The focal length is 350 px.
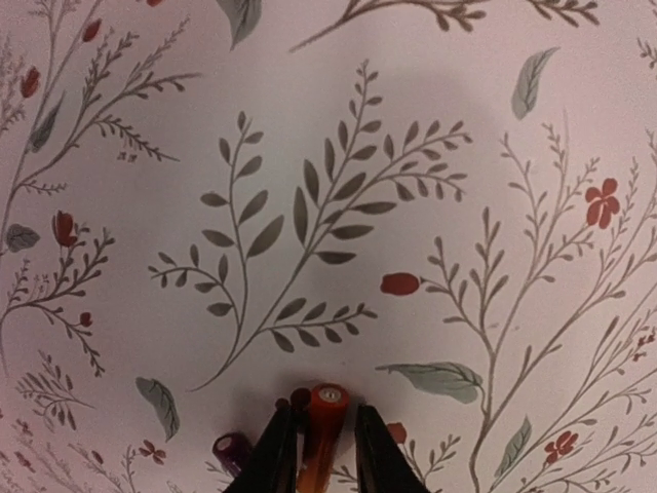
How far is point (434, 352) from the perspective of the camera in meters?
0.088

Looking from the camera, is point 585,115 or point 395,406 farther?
point 395,406

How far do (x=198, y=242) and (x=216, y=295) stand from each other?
0.048 ft

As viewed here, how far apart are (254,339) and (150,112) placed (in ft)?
0.220

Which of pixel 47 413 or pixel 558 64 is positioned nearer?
pixel 558 64

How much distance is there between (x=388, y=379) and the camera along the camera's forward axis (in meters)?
0.091

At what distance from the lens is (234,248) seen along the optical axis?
0.283 feet

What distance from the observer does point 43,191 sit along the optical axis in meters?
0.088

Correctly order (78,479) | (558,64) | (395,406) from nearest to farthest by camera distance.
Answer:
(558,64) → (395,406) → (78,479)

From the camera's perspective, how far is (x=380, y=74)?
0.075 meters

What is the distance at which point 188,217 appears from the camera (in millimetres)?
86

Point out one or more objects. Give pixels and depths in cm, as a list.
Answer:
- dark battery (233, 450): 9.4 cm
- orange-red battery (326, 402): 8.7 cm

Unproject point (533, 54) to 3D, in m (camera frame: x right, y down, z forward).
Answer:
(0.053, -0.047, 0.070)

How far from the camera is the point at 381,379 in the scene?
0.091m

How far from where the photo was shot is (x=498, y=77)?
7.2cm

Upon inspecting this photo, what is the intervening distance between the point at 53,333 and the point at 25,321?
19 mm

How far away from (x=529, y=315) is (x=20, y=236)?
16.7 centimetres

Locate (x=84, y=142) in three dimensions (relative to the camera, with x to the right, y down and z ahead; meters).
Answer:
(-0.071, -0.029, 0.084)
